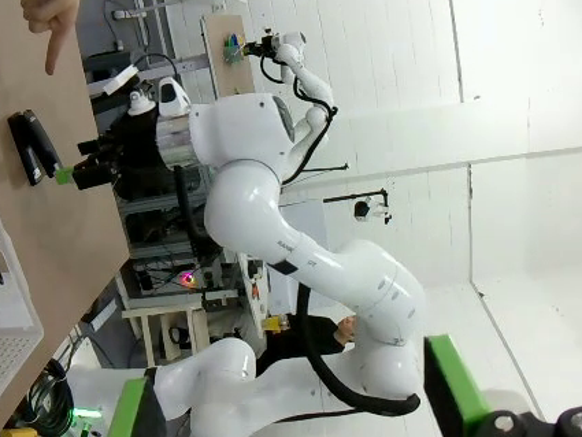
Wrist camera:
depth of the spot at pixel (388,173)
About 4113 millimeters.
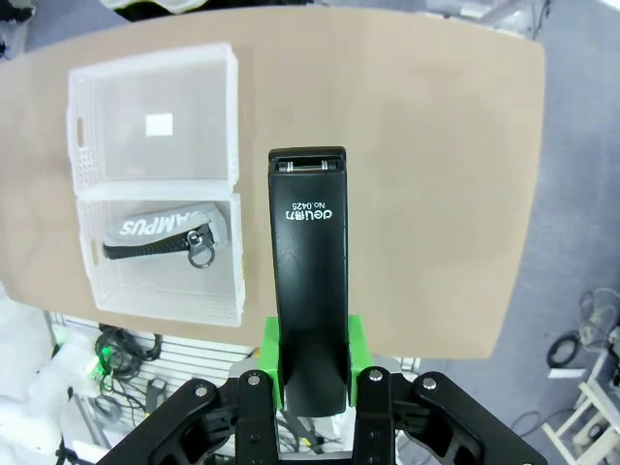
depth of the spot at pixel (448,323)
About 603 millimeters.
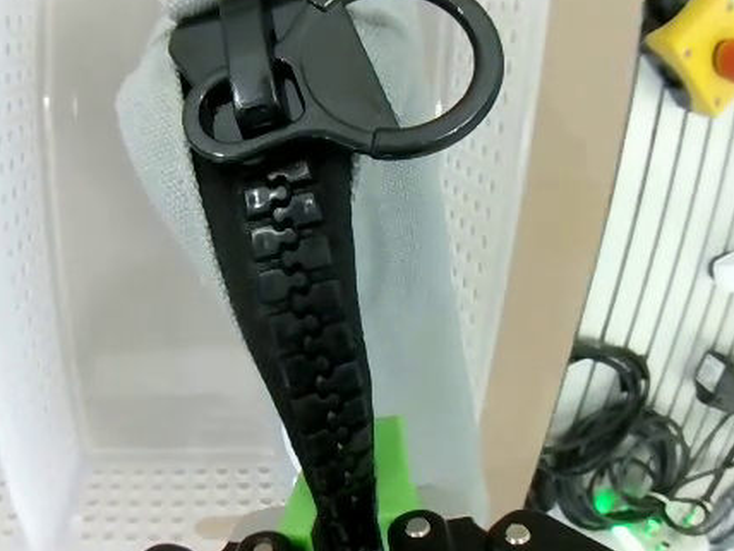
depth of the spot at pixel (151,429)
About 328 millimeters.
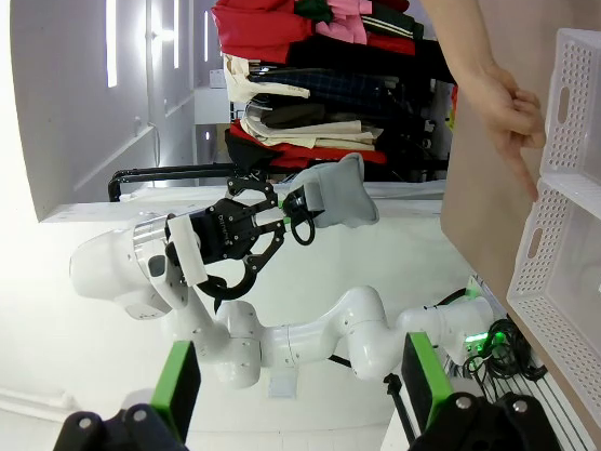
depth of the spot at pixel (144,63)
About 3553 millimeters.
